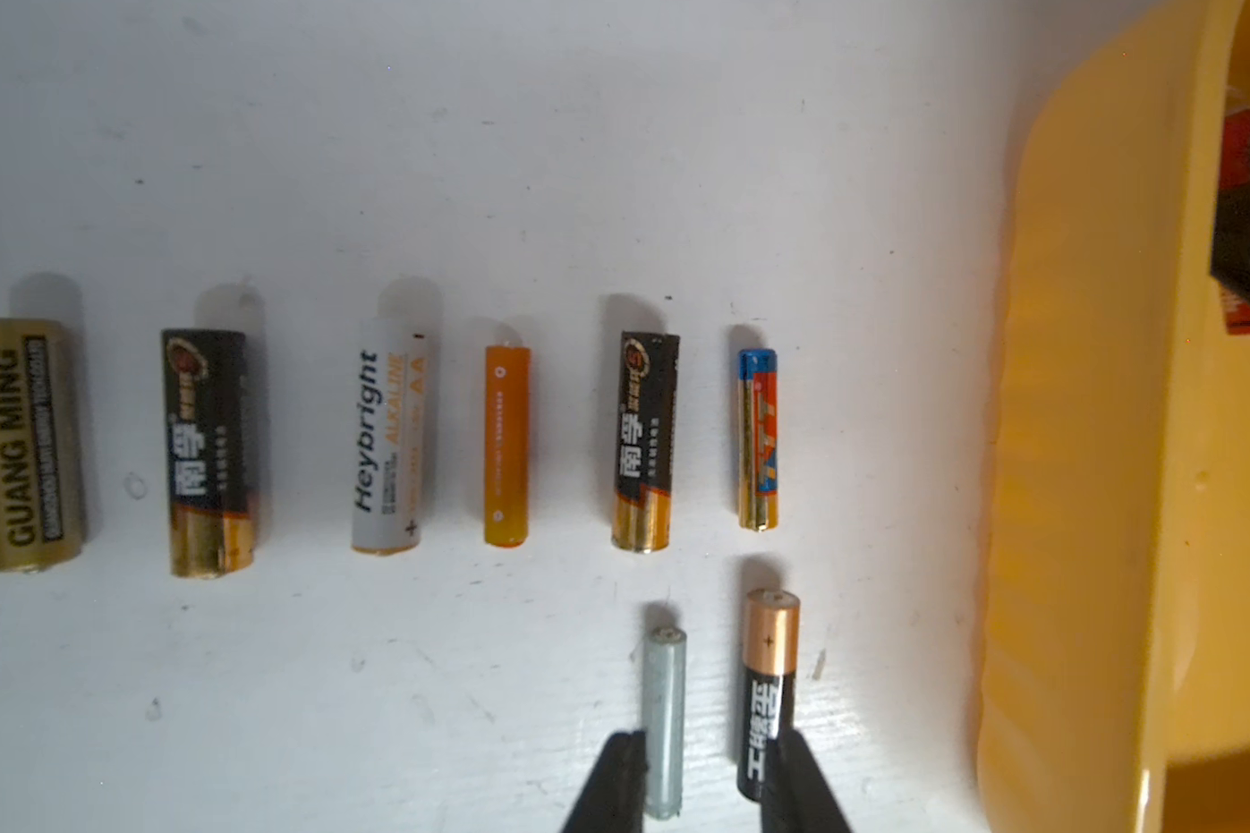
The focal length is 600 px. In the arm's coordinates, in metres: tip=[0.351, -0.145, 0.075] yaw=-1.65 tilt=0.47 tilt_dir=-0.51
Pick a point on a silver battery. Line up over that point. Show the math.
Silver battery: at (661, 688)
Going straight down, the gripper lands at: (661, 612)
Offset right in the image ≈ -0.001 m
Offset up in the image ≈ -0.015 m
Image right, in the arm's axes = (cos(yaw), sin(yaw)) = (cos(-1.65), sin(-1.65)) = (-0.079, -0.997)
Image up, in the arm's axes = (-sin(yaw), cos(yaw)) = (0.997, -0.079)
Move = offset right × image right + offset up × image up = -0.001 × (-0.079, -0.997) + (-0.015) × (0.997, -0.079) = (-0.015, 0.002) m
Goal = tip + move = (0.351, -0.145) + (-0.015, 0.002) = (0.336, -0.143) m
Distance to move = √((-0.015)² + 0.002²) = 0.015 m
Lined up already (within 0.02 m)? 0.015 < 0.02, so yes
